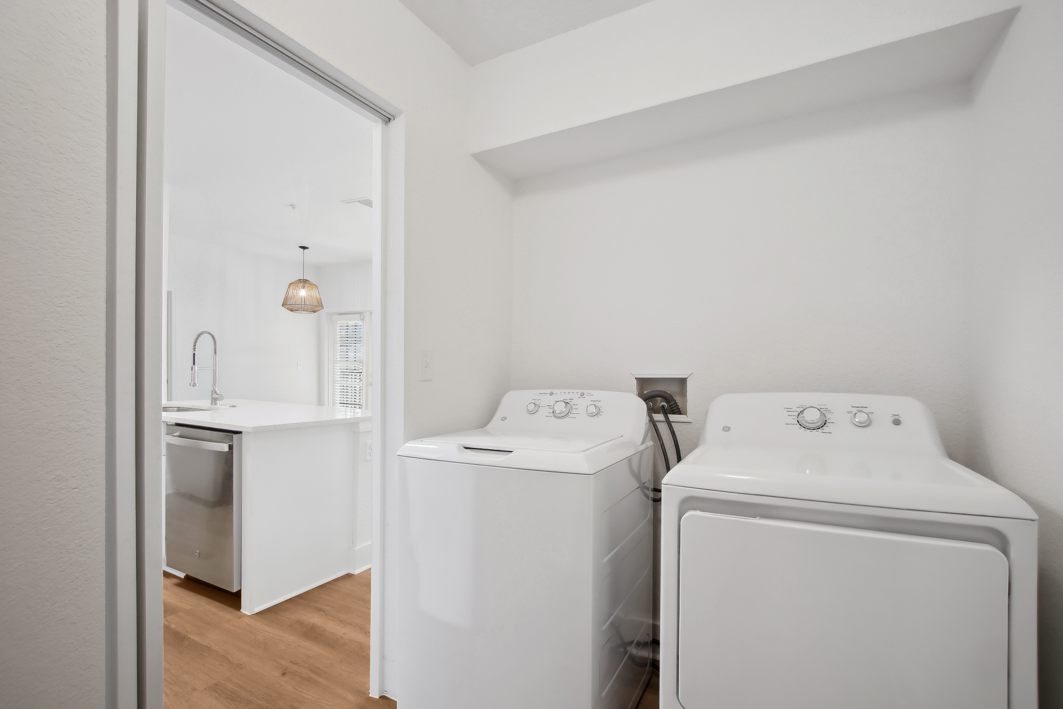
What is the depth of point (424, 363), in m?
1.711
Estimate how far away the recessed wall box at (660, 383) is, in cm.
193.3
